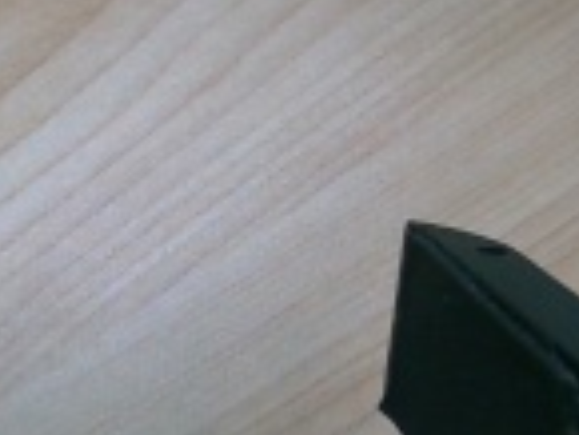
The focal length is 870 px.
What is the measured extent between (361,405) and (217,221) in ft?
0.135

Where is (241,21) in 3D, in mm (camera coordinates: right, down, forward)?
(-11, -41, 189)

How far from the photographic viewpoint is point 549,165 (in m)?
0.178

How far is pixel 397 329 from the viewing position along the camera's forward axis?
0.364 ft

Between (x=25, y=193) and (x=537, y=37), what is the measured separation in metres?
0.113

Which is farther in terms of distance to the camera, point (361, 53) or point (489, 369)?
point (361, 53)

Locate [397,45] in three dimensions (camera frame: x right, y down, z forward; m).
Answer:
(0.021, -0.035, 0.191)

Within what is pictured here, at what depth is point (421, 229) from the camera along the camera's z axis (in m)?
0.107

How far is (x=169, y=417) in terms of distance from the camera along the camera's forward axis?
0.136m

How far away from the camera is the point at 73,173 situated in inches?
6.26

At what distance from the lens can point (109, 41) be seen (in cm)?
17.9

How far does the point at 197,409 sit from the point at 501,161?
0.257 ft

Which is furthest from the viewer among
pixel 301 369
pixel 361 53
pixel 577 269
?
pixel 361 53

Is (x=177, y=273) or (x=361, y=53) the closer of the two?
(x=177, y=273)

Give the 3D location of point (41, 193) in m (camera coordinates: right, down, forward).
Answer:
(-0.045, -0.005, 0.155)

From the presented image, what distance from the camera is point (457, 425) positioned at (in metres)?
0.095

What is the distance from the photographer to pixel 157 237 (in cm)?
15.4

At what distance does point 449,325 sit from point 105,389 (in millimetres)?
62

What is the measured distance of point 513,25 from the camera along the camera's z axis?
0.200m

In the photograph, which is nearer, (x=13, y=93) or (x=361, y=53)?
(x=13, y=93)

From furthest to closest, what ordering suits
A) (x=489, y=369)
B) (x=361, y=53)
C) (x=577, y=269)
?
(x=361, y=53), (x=577, y=269), (x=489, y=369)

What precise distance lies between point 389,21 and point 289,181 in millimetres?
50

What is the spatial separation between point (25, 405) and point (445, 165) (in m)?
0.091
